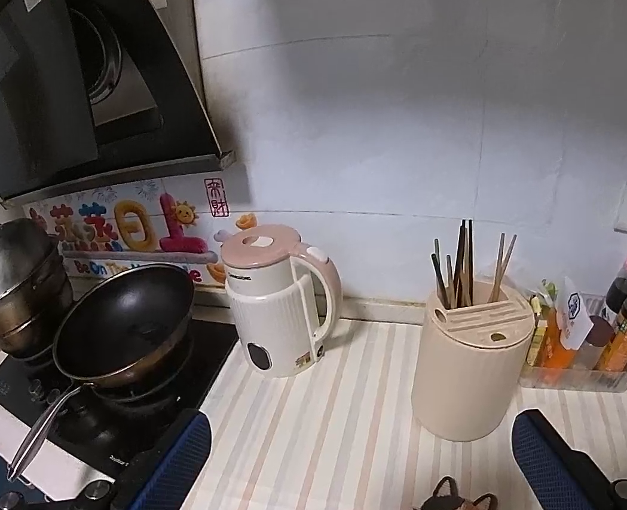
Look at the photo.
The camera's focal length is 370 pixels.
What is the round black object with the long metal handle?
It is a frying pan or wok.

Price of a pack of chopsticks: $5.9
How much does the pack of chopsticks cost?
$5.9

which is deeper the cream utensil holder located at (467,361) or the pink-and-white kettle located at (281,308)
The pink-and-white kettle.

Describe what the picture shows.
A pan on a black stove, a pink and white jug-like appliance, a beige holder with chopsticks and a clear bin of bottles and packets sit along a tiled wall, with two gripper fingers at the bottom.

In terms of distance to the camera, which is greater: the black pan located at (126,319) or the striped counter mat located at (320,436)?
The black pan.

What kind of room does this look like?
It looks like a kitchen.

